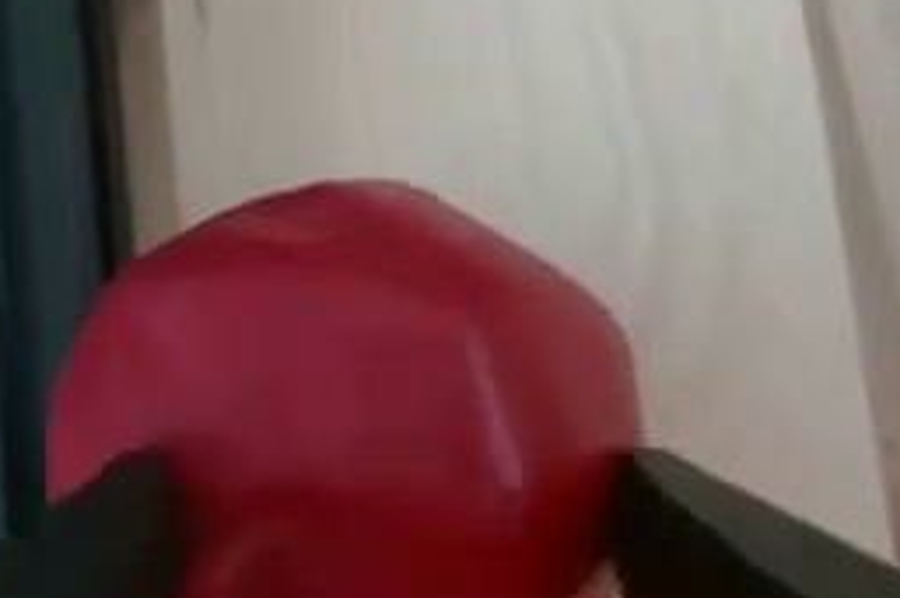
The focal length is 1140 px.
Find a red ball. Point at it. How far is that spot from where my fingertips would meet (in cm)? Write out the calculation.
Where the fingertips would meet: pixel (409, 481), depth ≈ 11.0 cm
Red ball: pixel (341, 484), depth ≈ 9.3 cm
Forward = object depth - fingertip depth = 9.3 - 11.0 = -1.7 cm
Right of the fingertips ≈ -0.7 cm
Down from the fingertips ≈ -0.3 cm
Total distance = √(forward² + right² + down²) = √((-1.7)² + (-0.7)² + (-0.3)²) = 1.9 cm
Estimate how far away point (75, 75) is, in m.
0.153
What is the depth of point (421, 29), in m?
0.149
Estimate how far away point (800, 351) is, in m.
0.136
